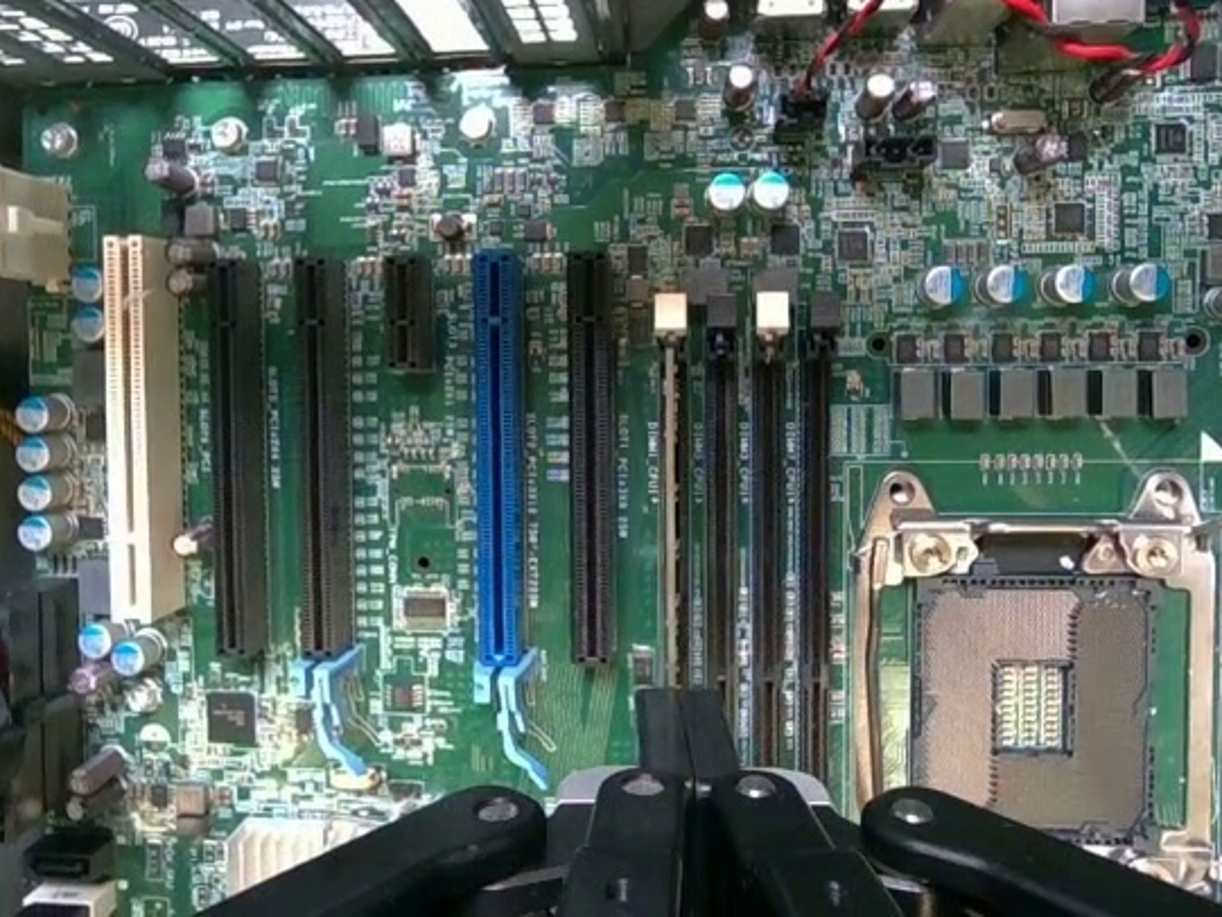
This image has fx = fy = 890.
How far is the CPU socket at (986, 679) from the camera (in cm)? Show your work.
Physical size ≈ 7.7 cm
Endpoints: (854, 679), (1216, 679)
Apparent size = 1216 − 854 = 362 px
Distance from the camera = focal length × physical size ÷ apparent size = 890 × 7.7 ÷ 362 = 18.9 cm
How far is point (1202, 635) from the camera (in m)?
0.189
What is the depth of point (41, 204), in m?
0.200
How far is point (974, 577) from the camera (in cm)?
19.2
